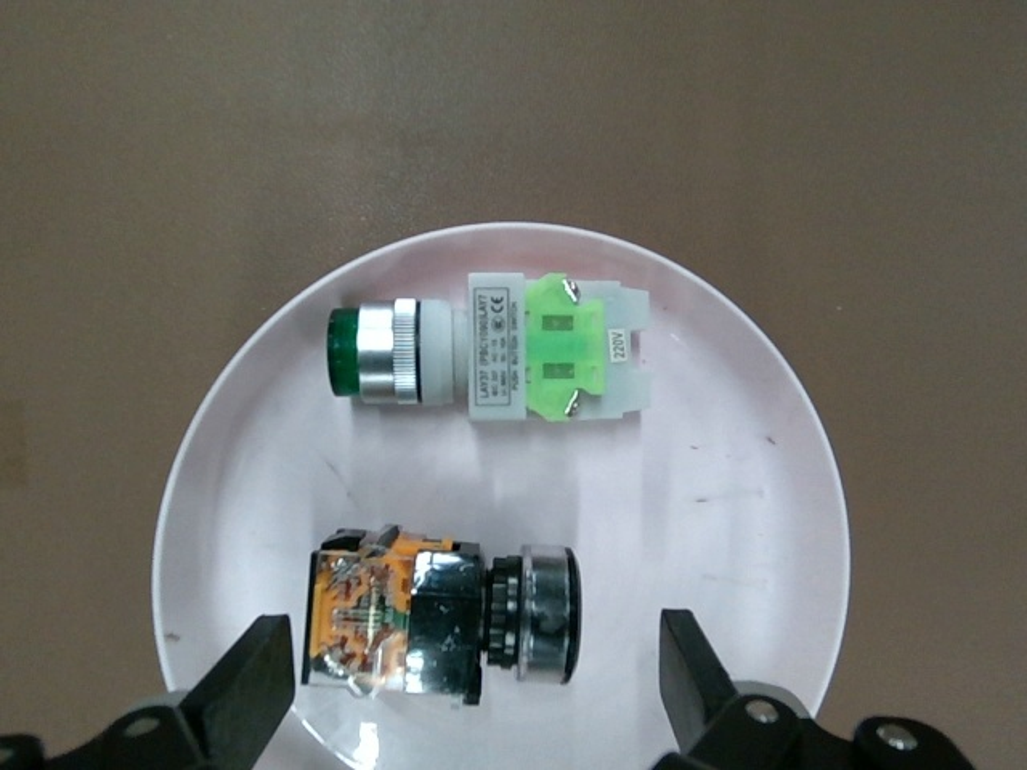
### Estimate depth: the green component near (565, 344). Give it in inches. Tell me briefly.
Maybe 6.2 inches.

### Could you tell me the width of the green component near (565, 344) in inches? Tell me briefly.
About 0.8 inches across.

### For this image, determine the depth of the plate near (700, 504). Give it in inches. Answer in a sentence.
I'd estimate 7.4 inches.

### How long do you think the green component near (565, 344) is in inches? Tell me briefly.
1.4 inches end to end.

